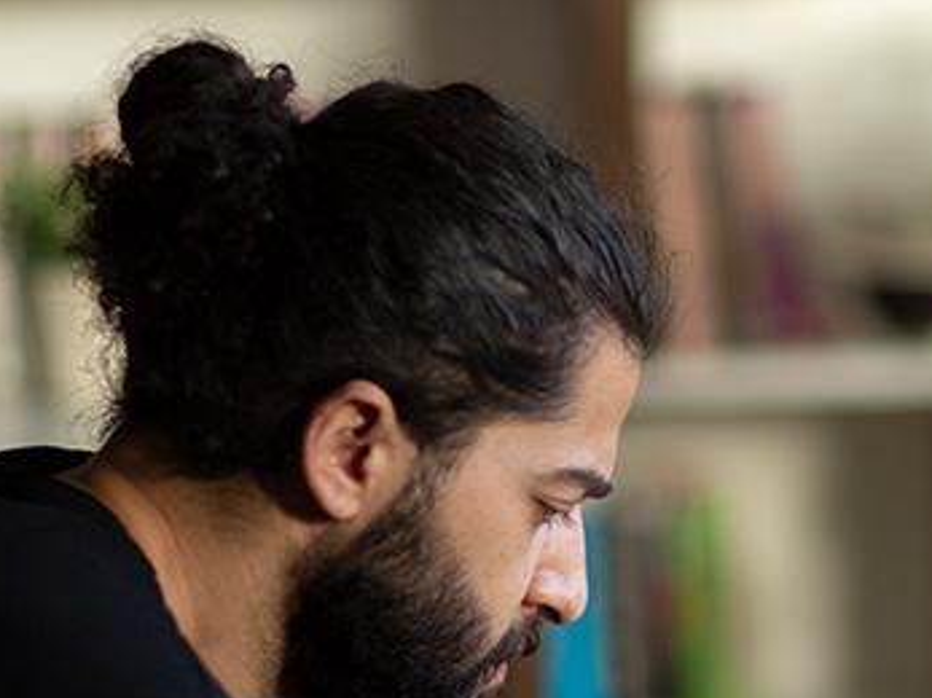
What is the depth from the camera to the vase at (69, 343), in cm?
284.4
